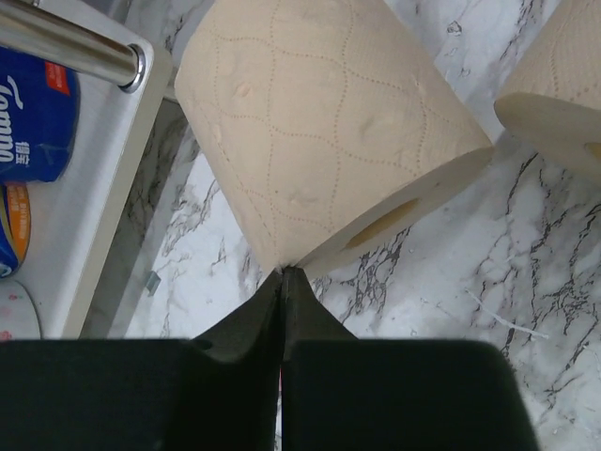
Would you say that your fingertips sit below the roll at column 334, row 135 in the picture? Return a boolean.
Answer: true
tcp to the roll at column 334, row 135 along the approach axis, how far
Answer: 21 millimetres
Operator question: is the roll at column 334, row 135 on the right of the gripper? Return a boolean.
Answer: true
